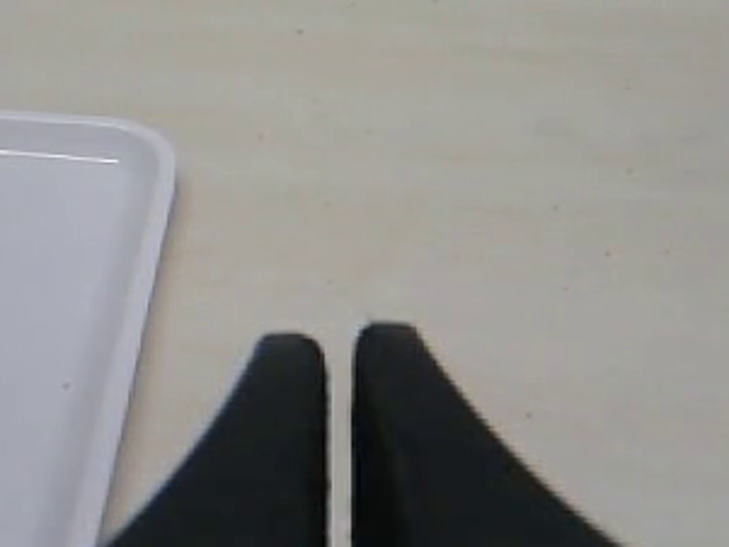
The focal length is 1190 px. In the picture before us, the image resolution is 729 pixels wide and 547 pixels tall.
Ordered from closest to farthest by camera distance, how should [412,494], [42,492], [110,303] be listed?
[412,494] < [42,492] < [110,303]

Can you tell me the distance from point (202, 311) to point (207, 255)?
0.093ft

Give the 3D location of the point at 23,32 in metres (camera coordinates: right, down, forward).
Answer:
(-0.152, -0.107, 0.517)

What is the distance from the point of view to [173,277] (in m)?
0.408

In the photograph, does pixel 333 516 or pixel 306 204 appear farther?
pixel 306 204

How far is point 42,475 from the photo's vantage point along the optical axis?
0.343 m

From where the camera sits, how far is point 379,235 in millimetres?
433

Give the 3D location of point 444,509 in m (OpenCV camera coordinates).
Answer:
(0.005, 0.016, 0.083)

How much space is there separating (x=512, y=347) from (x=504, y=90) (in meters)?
0.156

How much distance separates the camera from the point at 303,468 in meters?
0.089

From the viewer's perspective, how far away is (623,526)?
35.0 cm

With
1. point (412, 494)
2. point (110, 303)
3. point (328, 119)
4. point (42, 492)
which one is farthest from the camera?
point (328, 119)

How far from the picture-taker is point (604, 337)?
40.5cm

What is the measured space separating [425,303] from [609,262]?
0.072 metres

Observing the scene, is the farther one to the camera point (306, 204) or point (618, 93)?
point (618, 93)

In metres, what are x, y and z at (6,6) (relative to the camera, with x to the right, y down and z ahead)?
(-0.165, -0.123, 0.532)

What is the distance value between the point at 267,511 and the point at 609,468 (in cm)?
29.6

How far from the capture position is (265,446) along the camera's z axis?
0.091m

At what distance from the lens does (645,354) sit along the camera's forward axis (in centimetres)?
40.1

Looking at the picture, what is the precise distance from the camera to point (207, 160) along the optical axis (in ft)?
1.501

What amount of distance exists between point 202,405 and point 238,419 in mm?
275

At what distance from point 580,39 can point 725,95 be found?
0.069 metres

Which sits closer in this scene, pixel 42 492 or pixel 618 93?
pixel 42 492
